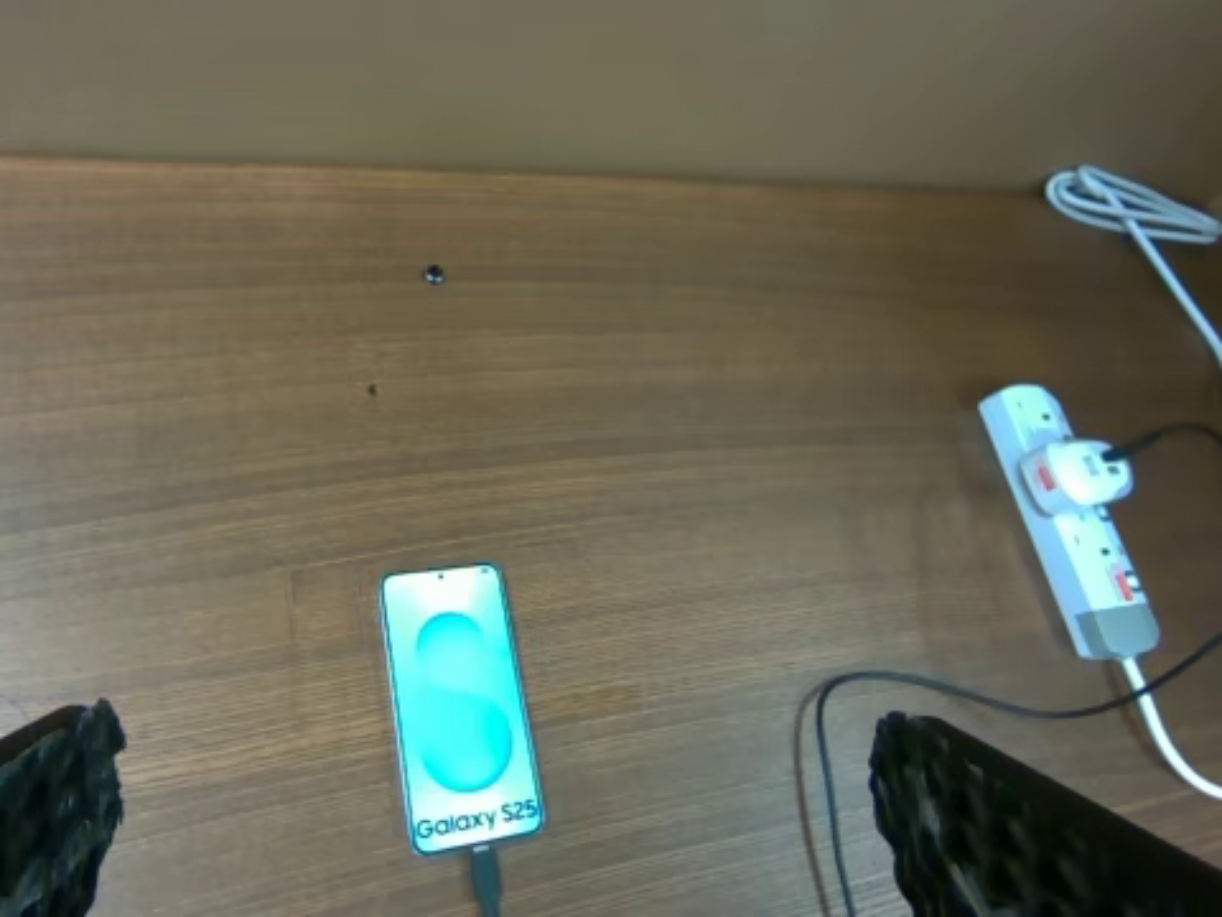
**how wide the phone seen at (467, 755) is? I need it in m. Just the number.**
0.070

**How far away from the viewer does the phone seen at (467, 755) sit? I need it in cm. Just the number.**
43.2

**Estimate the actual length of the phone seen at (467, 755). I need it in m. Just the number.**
0.141

